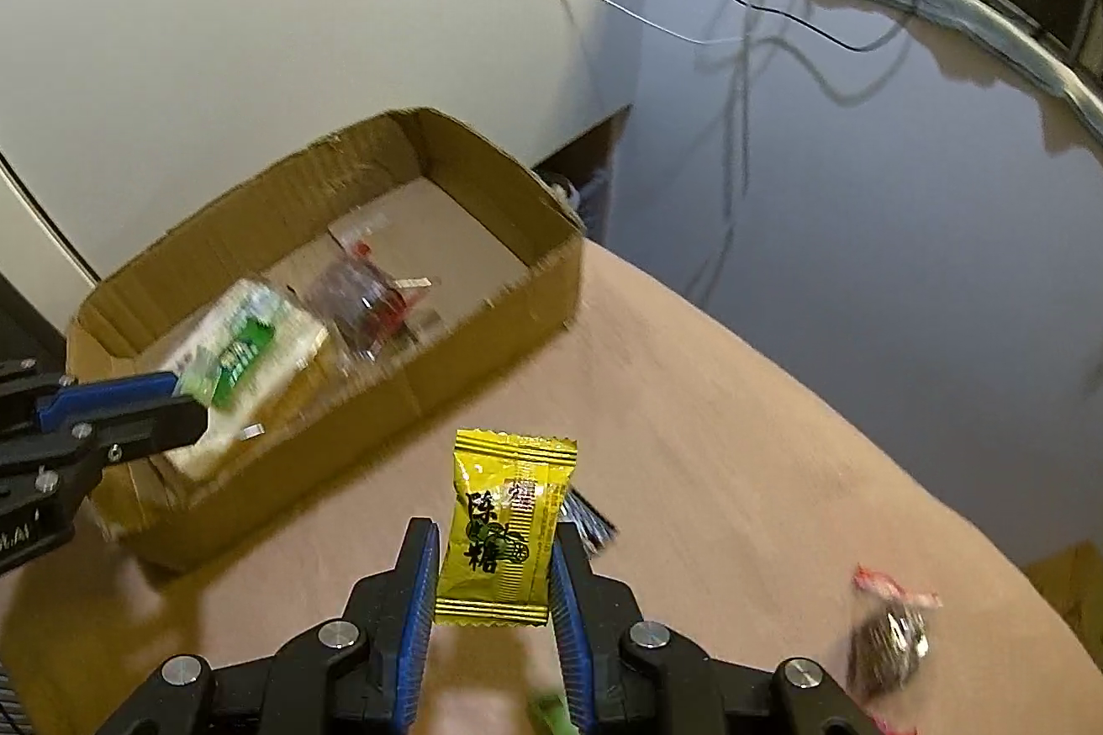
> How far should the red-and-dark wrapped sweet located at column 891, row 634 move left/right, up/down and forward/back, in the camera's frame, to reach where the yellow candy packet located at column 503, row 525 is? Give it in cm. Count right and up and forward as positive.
-17.1, +7.3, -4.4
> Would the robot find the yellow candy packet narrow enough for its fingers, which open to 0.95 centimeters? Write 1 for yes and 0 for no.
0
